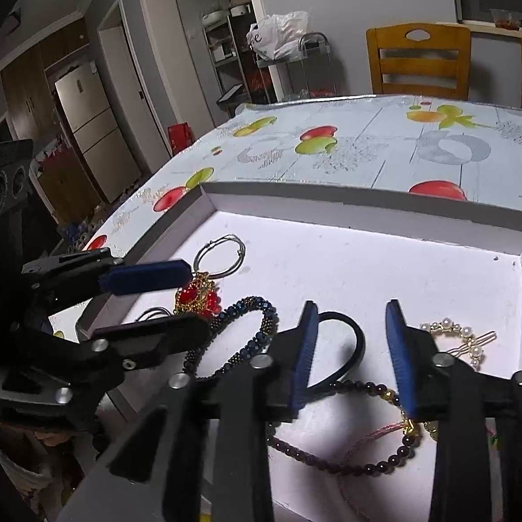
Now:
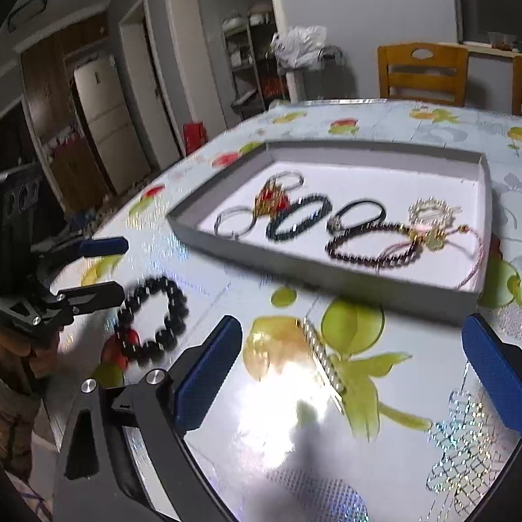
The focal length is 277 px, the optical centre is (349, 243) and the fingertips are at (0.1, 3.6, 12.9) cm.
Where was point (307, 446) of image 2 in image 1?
out of view
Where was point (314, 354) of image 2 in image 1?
out of view
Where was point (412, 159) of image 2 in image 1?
[414, 218]
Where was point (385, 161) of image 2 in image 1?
[371, 220]
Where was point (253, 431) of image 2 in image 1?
out of view
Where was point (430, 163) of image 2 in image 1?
[445, 227]
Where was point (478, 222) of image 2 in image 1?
out of view
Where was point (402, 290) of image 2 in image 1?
out of view
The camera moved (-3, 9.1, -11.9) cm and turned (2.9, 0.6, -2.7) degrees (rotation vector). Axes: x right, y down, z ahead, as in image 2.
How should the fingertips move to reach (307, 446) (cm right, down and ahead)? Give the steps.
Match in image 1: out of view, so can't triangulate
Estimated depth: about 11.6 cm
Right of the camera: about -2.2 cm
Down from the camera: about 10.7 cm
From the fingertips = (right, down, depth) - fingertips = (-2.2, 10.7, 11.6) - (0.1, 3.6, 12.9) = (-2.3, 7.1, -1.3) cm
Between the fingers? no
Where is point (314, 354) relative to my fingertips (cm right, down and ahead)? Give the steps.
Match in image 1: out of view, so can't triangulate
Estimated depth: about 16.1 cm
Right of the camera: about -2.2 cm
Down from the camera: about 6.9 cm
From the fingertips = (right, down, depth) - fingertips = (-2.2, 6.9, 16.1) - (0.1, 3.6, 12.9) = (-2.3, 3.3, 3.2) cm
Between the fingers? no
